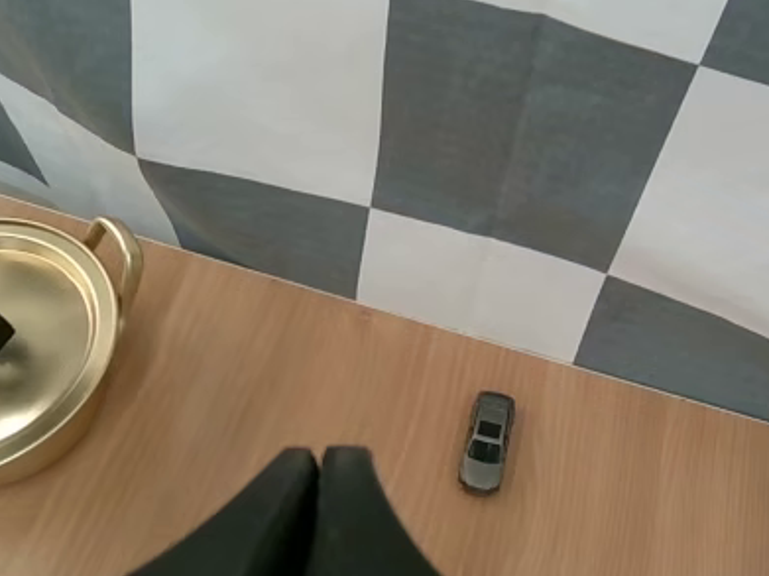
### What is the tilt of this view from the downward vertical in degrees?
33

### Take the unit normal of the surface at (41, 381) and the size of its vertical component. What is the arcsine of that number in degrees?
86

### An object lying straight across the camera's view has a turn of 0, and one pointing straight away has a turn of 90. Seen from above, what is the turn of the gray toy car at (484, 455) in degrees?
76

